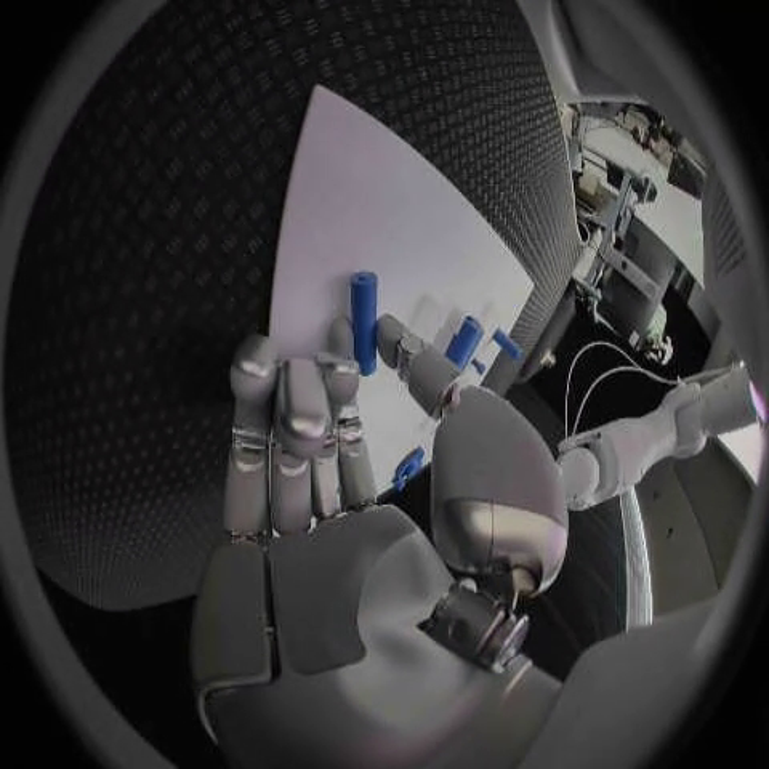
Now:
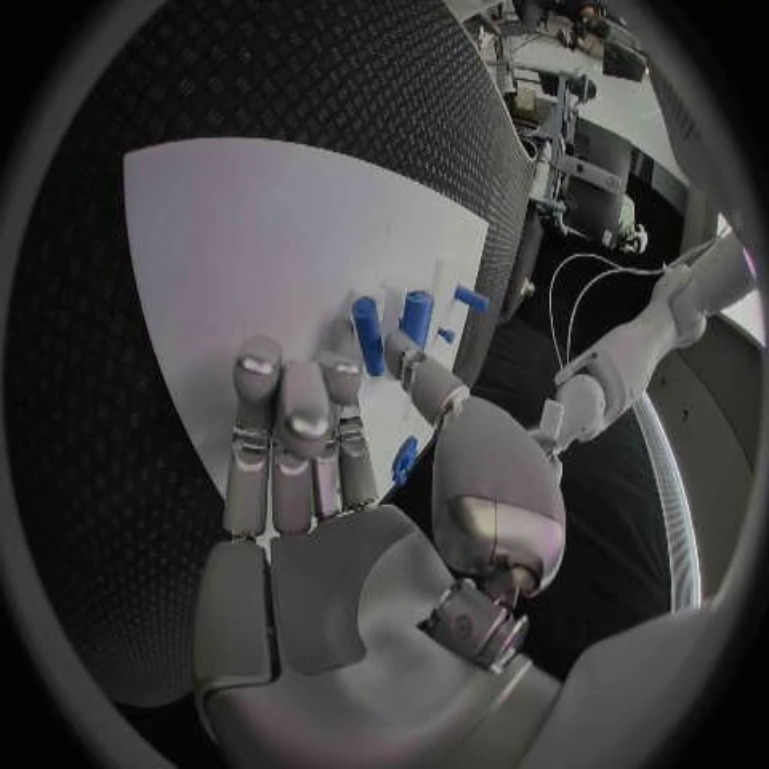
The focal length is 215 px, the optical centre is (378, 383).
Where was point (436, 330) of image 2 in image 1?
[471, 359]
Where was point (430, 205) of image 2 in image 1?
[495, 250]
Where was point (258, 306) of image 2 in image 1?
[361, 266]
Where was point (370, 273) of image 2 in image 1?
[441, 284]
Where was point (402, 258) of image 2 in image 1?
[465, 284]
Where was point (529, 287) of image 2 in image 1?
[550, 359]
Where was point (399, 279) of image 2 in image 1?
[458, 300]
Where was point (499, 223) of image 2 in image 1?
[540, 287]
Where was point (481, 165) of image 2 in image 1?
[538, 226]
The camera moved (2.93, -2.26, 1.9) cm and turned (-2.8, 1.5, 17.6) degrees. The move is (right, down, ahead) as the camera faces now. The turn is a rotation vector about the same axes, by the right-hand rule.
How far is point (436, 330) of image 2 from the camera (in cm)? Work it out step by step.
Same point in image 1: (471, 359)
Lens distortion: too large to triangulate
Estimated depth ≈ 25.0 cm
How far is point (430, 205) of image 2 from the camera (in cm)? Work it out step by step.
Same point in image 1: (495, 250)
Lens distortion: too large to triangulate
Estimated depth ≈ 15.8 cm
